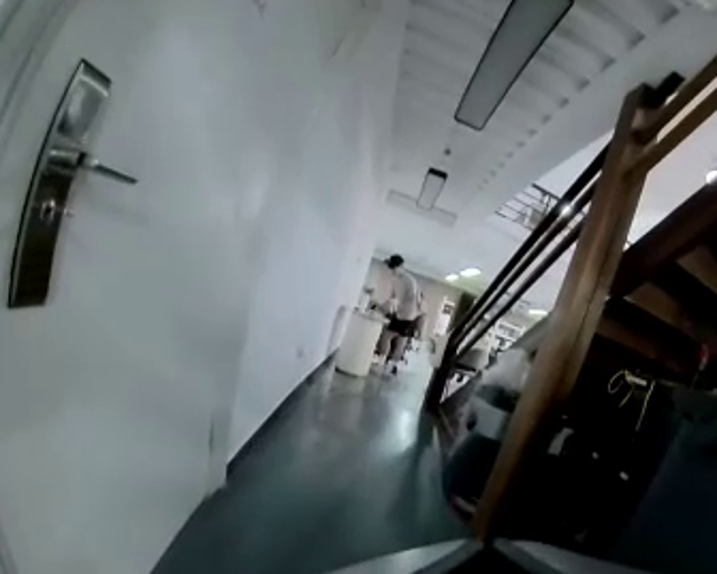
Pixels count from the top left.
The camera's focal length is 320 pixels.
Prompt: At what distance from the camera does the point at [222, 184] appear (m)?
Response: 0.92 metres

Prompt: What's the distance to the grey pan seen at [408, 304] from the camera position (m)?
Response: not found

